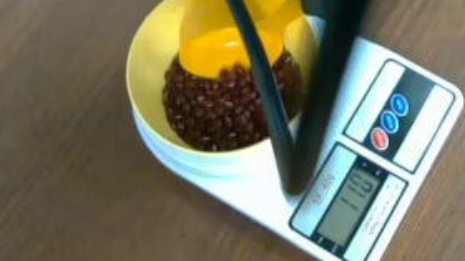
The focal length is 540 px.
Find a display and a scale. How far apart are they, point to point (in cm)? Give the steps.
Display: at (341, 220), depth ≈ 35.5 cm
Scale: at (396, 112), depth ≈ 37.3 cm
Difference in the image plane ≈ 8.3 cm
Depth difference = 37.3 - 35.5 = 1.8 cm
Straight-line distance = √(difference in the image plane² + depth difference²) = √(8.3² + 1.8²) = 8.5 cm
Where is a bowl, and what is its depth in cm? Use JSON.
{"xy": [156, 40], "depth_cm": 35.9}
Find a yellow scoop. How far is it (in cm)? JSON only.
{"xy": [211, 42], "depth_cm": 34.0}
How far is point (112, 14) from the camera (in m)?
0.452
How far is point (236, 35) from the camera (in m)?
0.336
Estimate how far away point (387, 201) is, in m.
0.357
